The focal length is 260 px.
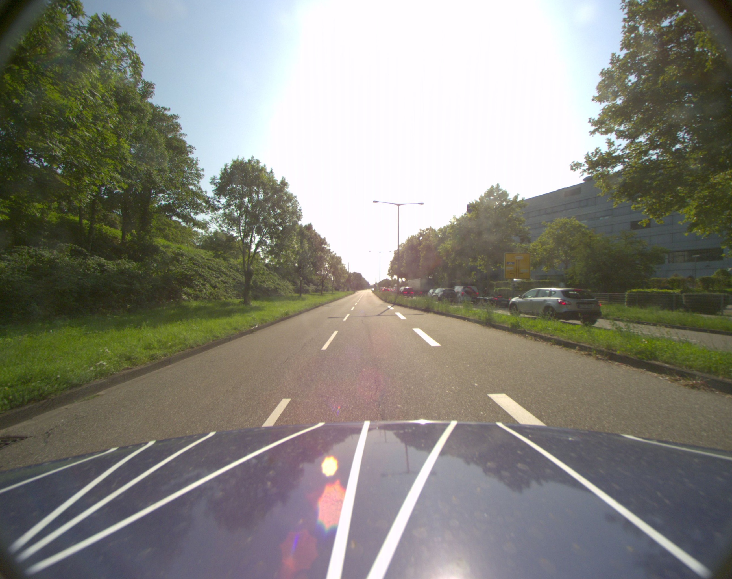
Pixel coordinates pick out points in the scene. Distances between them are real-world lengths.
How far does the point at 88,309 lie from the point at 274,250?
9083mm

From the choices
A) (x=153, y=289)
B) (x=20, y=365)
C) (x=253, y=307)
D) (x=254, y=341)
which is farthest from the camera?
(x=253, y=307)

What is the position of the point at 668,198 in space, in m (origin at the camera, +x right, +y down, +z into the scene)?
(15.68, -4.89, 13.42)

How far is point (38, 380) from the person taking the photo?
151 inches

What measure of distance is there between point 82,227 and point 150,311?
698 cm

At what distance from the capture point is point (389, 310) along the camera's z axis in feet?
60.5

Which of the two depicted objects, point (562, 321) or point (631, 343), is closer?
point (631, 343)

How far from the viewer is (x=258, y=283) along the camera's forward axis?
3083 centimetres

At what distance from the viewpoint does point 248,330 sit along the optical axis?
956 cm

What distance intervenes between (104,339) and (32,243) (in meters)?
8.71

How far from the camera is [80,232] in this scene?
15030mm

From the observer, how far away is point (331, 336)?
923 centimetres

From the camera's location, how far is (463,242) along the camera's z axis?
31.3m

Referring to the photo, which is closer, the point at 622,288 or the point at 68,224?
the point at 68,224

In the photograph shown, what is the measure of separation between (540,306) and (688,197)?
8.63 metres

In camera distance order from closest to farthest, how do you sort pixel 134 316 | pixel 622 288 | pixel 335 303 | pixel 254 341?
1. pixel 254 341
2. pixel 134 316
3. pixel 335 303
4. pixel 622 288

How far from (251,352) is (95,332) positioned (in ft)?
17.4

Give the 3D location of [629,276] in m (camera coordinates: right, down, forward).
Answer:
(32.79, -2.05, 32.14)

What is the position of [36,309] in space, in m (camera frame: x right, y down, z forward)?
(-10.50, 0.55, 8.15)

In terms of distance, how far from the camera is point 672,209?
13.3m

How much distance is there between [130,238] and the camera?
21070 mm

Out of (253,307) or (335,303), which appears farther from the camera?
(335,303)

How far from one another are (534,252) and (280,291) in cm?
3041
